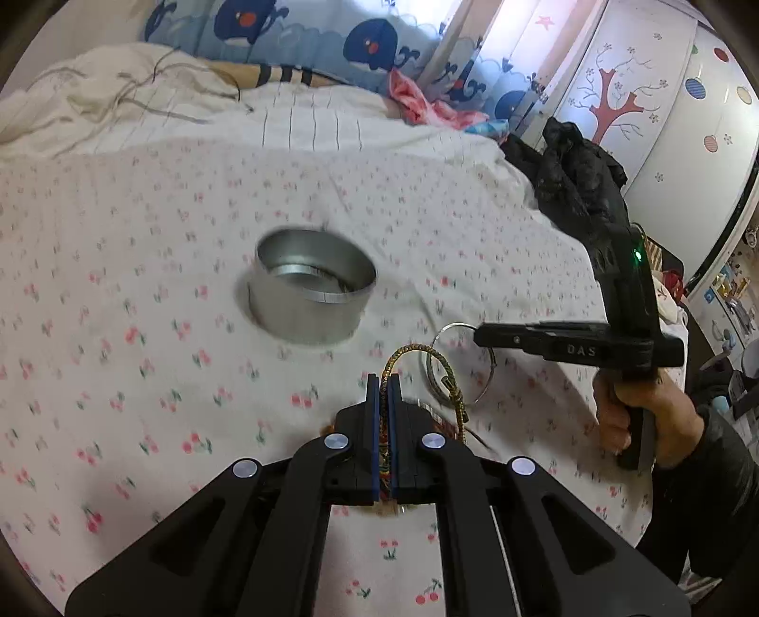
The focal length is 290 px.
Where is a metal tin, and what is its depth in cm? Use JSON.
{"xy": [314, 309], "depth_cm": 19.3}
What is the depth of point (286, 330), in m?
0.205
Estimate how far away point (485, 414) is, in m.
0.219
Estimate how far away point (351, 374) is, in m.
0.208
